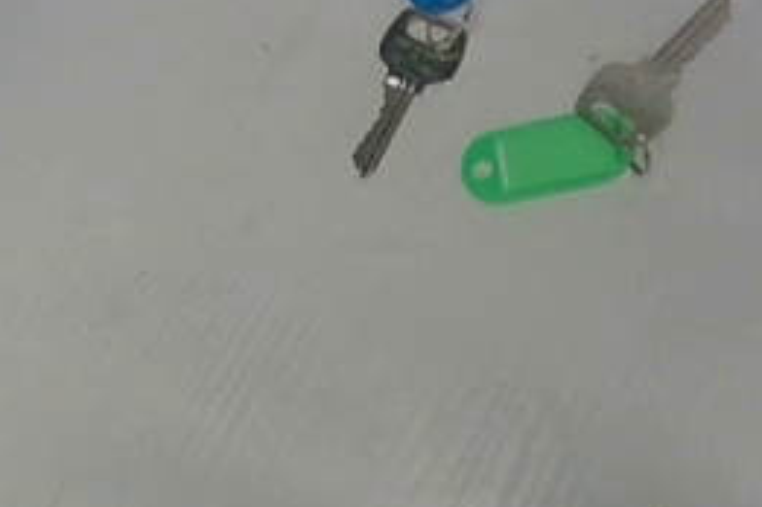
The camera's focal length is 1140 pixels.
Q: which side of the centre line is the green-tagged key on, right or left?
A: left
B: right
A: B
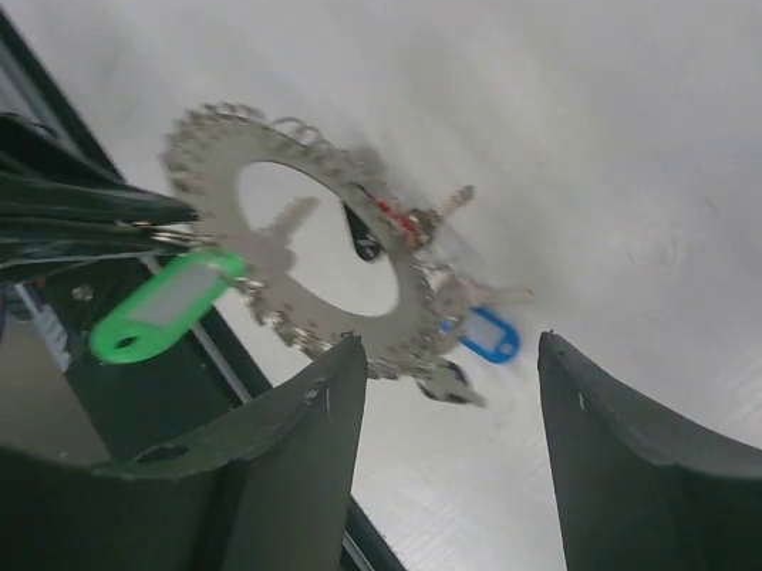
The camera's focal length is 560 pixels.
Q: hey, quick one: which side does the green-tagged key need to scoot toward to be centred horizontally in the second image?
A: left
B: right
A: B
